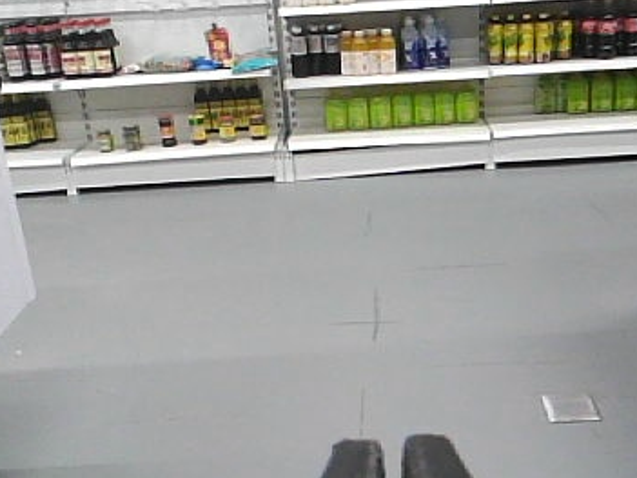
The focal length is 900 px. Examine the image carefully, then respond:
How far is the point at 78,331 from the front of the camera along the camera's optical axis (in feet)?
8.601

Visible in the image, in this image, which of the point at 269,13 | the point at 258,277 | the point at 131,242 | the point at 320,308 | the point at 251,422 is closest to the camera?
the point at 251,422

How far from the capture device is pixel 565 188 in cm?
358.5

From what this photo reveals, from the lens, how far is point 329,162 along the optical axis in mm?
3973

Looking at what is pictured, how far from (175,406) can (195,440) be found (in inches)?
7.15

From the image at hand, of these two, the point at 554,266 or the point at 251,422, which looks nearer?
the point at 251,422

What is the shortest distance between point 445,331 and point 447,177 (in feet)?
5.100

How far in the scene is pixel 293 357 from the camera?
2.333 meters

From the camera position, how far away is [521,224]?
3.199 m

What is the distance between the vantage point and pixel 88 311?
108.95 inches

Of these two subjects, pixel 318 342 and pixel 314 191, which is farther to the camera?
pixel 314 191

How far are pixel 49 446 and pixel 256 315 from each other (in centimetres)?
76.4

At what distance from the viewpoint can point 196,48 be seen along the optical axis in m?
4.240

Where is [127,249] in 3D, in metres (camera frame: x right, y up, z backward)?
(-0.683, -0.042, -3.302)

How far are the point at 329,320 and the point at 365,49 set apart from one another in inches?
66.93

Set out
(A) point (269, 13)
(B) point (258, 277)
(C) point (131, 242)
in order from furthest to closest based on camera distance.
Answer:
(A) point (269, 13)
(C) point (131, 242)
(B) point (258, 277)

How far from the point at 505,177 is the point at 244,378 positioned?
6.325 feet

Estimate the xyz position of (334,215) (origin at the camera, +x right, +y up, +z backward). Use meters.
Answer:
(0.063, 0.090, -3.470)

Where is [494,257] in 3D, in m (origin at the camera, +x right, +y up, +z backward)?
(0.575, -0.060, -2.909)

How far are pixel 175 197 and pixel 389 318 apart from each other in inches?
65.15

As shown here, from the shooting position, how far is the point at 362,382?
85.43 inches

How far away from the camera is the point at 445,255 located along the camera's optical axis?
2.966 m
